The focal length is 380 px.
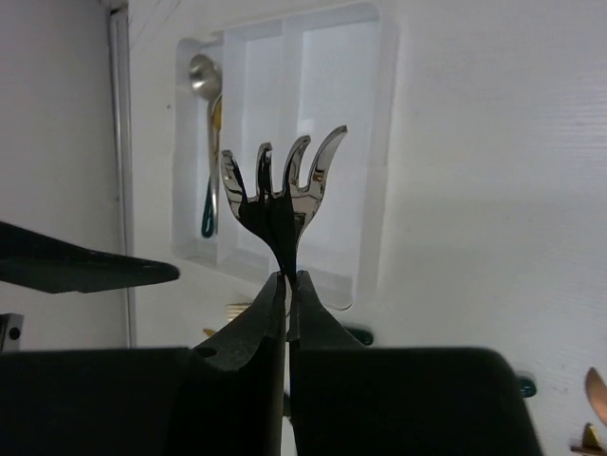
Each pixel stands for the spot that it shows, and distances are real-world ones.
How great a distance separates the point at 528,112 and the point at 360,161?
14.1cm

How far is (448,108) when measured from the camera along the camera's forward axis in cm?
30.9

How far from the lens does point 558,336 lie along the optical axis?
283 millimetres

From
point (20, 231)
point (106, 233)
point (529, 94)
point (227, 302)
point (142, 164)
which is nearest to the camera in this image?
point (20, 231)

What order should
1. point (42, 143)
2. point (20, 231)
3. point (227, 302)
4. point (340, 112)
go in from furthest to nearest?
point (42, 143) > point (227, 302) > point (340, 112) > point (20, 231)

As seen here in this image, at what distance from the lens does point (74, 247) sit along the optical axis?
171 millimetres

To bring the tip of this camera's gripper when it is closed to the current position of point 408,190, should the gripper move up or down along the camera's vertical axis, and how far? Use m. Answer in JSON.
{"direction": "up", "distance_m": 0.055}

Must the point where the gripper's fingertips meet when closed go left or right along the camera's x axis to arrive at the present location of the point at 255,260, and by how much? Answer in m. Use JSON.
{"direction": "left", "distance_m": 0.052}

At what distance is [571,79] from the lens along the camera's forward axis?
26.0 cm

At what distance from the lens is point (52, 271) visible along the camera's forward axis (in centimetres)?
17.2

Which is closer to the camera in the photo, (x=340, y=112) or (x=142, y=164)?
(x=340, y=112)

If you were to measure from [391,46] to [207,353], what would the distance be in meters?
0.33

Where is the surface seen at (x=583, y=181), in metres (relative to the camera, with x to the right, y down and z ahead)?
(0.198, -0.035, 0.263)

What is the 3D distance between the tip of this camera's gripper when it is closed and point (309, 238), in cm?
25.2

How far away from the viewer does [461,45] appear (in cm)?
29.7

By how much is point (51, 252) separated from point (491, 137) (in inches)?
11.86

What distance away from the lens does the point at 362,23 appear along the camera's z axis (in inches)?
13.35

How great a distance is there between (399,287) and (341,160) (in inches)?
5.27

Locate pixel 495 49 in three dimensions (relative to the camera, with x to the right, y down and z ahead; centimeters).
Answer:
(14.6, -13.8, 28.4)

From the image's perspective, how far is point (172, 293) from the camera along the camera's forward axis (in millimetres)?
563

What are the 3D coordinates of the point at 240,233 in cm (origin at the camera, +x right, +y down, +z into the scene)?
(-7.9, 0.3, 45.8)

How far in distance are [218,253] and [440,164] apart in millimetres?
269

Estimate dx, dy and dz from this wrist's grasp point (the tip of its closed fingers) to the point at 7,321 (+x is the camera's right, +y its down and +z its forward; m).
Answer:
(-0.160, 0.031, 0.056)

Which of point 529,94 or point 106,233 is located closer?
point 529,94

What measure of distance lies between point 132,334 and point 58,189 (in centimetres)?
28.3

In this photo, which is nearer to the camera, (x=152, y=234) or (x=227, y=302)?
(x=227, y=302)

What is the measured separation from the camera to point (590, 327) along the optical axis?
0.27m
